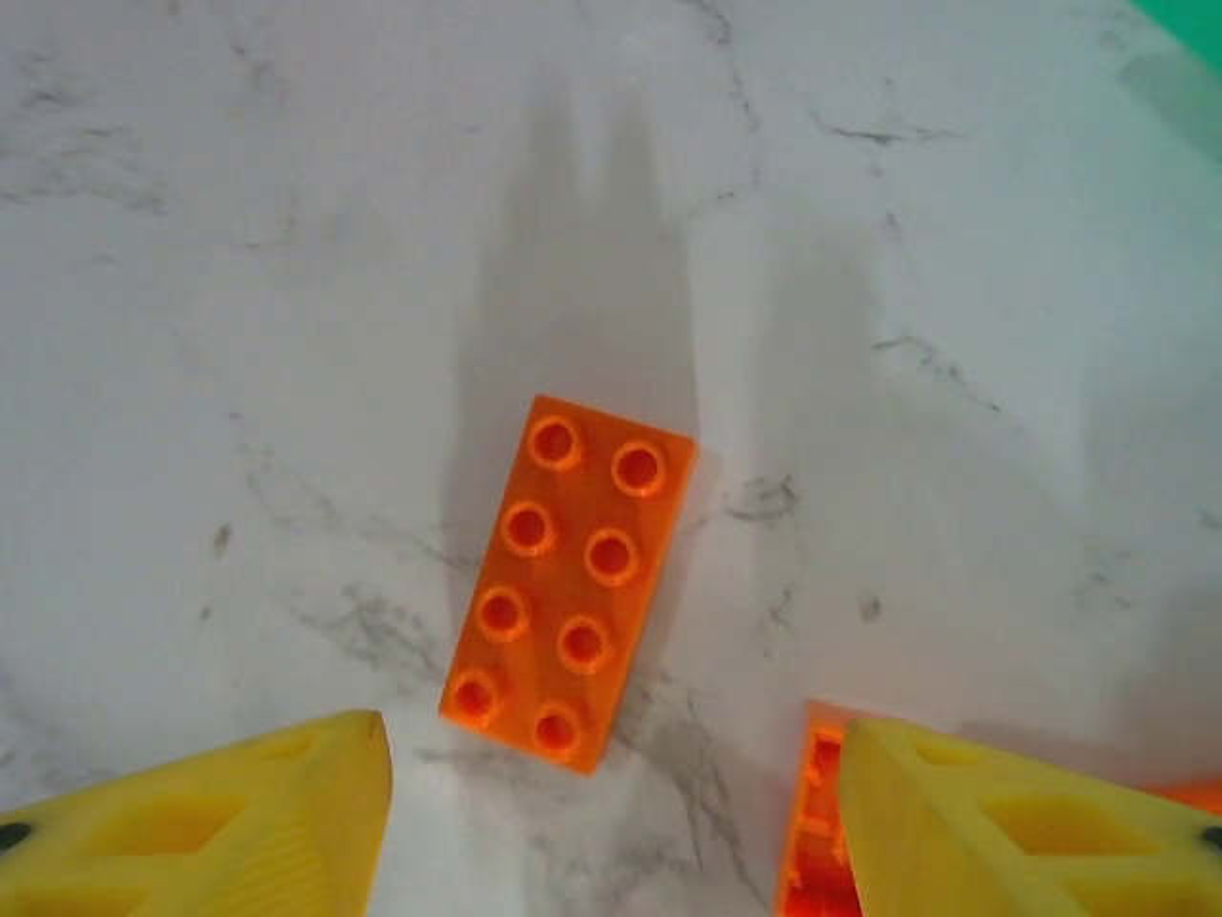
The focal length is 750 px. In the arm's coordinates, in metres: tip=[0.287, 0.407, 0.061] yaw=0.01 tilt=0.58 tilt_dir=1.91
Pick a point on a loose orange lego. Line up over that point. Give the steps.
Loose orange lego: pixel (568, 583)
Where the gripper would land: (671, 686)
Error right in the image: about -0.017 m
Error up in the image: about 0.019 m
Image right, in the arm's axes = (cos(yaw), sin(yaw)) = (cos(0.01), sin(0.01)) = (1.000, 0.010)
Image up, in the arm's axes = (-sin(yaw), cos(yaw)) = (-0.010, 1.000)
Move = error right * image right + error up * image up = -0.017 * (1.000, 0.010) + 0.019 * (-0.010, 1.000) = (-0.017, 0.019) m
Target = tip + move = (0.287, 0.407) + (-0.017, 0.019) = (0.270, 0.426) m
Distance to move = sqrt((-0.017)^2 + 0.019^2) = 0.025 m
Lined up before moving (within 0.02 m)? 0.025 >= 0.02, so no
